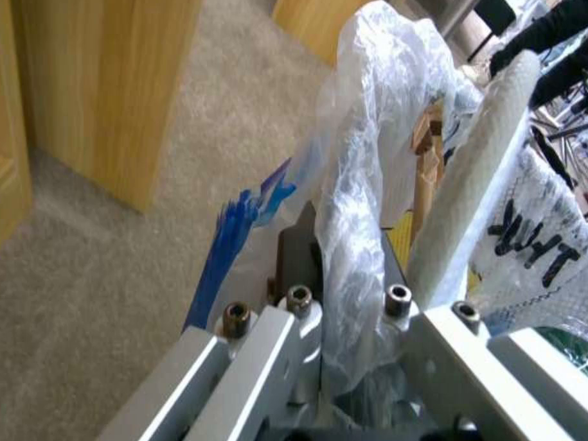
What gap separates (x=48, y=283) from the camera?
1.345 feet

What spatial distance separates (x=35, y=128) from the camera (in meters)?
0.436

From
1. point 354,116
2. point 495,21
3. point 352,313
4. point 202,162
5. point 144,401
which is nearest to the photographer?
point 144,401

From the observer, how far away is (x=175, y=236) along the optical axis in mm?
524

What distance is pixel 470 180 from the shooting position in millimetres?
94

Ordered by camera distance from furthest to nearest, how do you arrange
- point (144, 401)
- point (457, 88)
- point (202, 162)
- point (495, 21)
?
point (495, 21) → point (202, 162) → point (457, 88) → point (144, 401)

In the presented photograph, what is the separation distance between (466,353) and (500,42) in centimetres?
267.8

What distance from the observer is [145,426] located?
62 millimetres

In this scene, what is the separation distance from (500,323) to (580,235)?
0.242ft

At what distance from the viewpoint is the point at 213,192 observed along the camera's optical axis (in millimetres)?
595

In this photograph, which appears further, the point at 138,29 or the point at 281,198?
the point at 138,29

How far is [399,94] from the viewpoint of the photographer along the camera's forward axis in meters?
0.140

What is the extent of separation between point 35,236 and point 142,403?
47.4 cm

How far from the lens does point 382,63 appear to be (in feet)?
0.436

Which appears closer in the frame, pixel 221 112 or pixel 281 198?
pixel 281 198

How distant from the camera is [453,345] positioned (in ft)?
0.233

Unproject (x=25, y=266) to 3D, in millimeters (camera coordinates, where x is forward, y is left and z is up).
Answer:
(403, 346, -45)

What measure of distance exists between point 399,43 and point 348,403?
11.8cm

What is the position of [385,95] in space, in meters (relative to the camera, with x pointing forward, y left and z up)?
(0.133, -0.039, 0.040)

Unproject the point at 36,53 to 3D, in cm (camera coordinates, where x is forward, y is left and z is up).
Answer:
(36.8, 30.1, 14.6)

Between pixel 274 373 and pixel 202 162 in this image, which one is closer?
pixel 274 373

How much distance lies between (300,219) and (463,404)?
7.1cm

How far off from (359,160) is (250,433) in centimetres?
7.3
